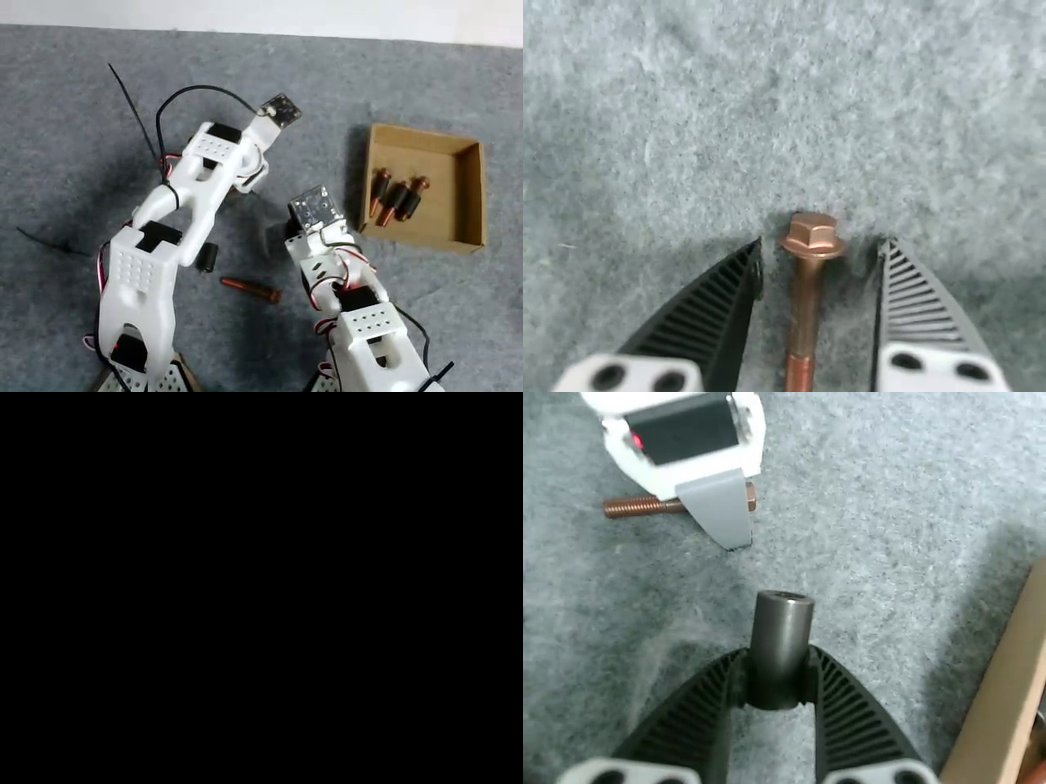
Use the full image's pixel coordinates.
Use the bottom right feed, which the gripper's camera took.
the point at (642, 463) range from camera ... 0.112 m
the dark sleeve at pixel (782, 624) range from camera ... 0.121 m
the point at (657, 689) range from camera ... 0.154 m
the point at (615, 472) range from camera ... 0.203 m
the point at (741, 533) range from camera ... 0.168 m
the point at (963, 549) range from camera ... 0.229 m
